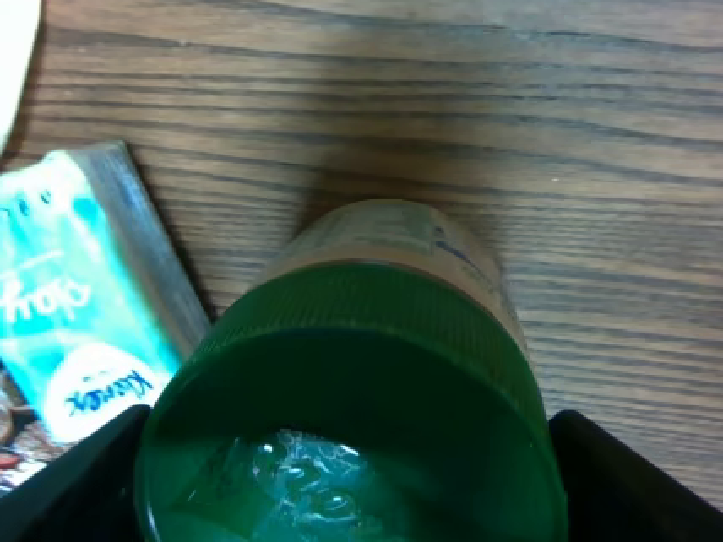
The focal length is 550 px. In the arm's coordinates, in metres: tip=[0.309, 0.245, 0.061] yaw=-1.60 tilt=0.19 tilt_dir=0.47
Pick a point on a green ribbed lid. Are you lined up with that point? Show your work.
Green ribbed lid: at (353, 355)
Going straight down, the gripper lands at: (369, 436)
Error right in the image ≈ -0.001 m
Error up in the image ≈ 0.024 m
Image right, in the arm's axes = (cos(yaw), sin(yaw)) = (cos(-1.60), sin(-1.60)) = (-0.029, -1.000)
Image up, in the arm's axes = (-sin(yaw), cos(yaw)) = (1.000, -0.029)
Move = error right * image right + error up * image up = -0.001 * (-0.029, -1.000) + 0.024 * (1.000, -0.029) = (0.024, 0.000) m
Goal = tip + move = (0.309, 0.245) + (0.024, 0.000) = (0.333, 0.245) m
Distance to move = sqrt(0.024^2 + 0.000^2) = 0.024 m
Lined up (within 0.02 m)? 0.024 >= 0.02, so no
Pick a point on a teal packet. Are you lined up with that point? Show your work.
Teal packet: at (58, 252)
Going straight down, the gripper lands at: (369, 436)
Error right in the image ≈ -0.086 m
Error up in the image ≈ 0.018 m
Image right, in the arm's axes = (cos(yaw), sin(yaw)) = (cos(-1.60), sin(-1.60)) = (-0.029, -1.000)
Image up, in the arm's axes = (-sin(yaw), cos(yaw)) = (1.000, -0.029)
Move = error right * image right + error up * image up = -0.086 * (-0.029, -1.000) + 0.018 * (1.000, -0.029) = (0.020, 0.085) m
Goal = tip + move = (0.309, 0.245) + (0.020, 0.085) = (0.329, 0.330) m
Distance to move = sqrt(0.020^2 + 0.085^2) = 0.087 m
Lined up (within 0.02 m)? 0.087 >= 0.02, so no
